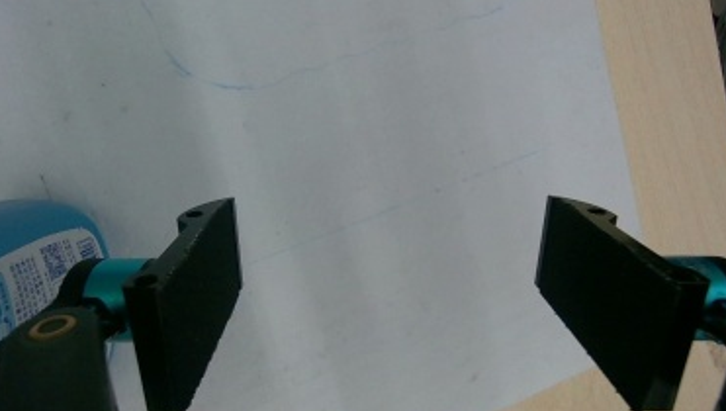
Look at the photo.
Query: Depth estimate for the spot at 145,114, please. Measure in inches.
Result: 6.8 in
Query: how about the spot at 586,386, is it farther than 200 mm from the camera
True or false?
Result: True
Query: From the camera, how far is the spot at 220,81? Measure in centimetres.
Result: 17.8 cm
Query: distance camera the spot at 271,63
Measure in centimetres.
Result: 18.2 cm
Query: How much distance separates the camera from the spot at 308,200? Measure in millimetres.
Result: 193 mm
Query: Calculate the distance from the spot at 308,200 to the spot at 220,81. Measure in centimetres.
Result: 6.4 cm
